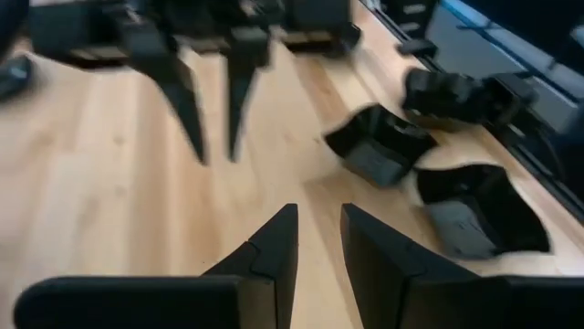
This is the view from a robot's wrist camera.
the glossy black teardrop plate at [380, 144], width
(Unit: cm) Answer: 8.2 centimetres.
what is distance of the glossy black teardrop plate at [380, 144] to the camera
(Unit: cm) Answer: 32.9 centimetres.
